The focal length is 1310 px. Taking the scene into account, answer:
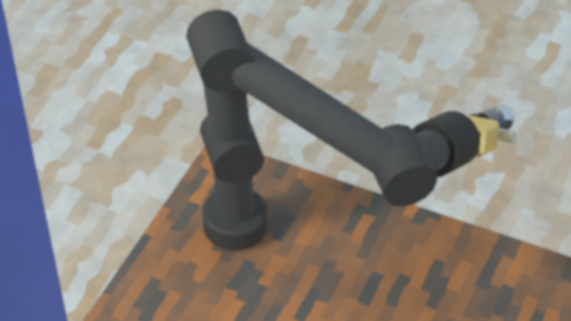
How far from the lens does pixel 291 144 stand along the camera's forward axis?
2.963 m

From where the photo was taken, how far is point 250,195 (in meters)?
1.498

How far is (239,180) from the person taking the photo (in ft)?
4.757

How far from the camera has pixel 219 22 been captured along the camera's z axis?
4.385 ft

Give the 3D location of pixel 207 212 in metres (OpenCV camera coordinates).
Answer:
(-0.090, 0.060, 1.525)

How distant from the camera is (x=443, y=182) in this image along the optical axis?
2.883 metres

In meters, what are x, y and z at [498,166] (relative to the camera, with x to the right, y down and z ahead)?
(0.472, 0.013, 2.916)

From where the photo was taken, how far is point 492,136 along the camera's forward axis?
146.4 centimetres

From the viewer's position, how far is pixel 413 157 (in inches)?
52.21

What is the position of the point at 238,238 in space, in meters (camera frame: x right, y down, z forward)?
(-0.055, 0.089, 1.509)

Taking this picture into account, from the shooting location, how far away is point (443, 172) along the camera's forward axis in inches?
55.60

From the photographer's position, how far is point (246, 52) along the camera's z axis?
1.318 meters
